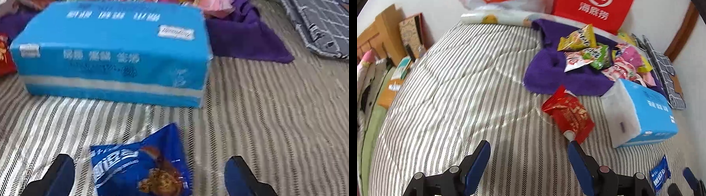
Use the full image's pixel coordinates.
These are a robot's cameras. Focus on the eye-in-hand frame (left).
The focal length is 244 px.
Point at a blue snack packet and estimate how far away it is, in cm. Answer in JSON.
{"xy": [140, 174], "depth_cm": 14.0}
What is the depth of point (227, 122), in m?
0.192
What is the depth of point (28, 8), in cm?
26.5
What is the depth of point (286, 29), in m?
0.325
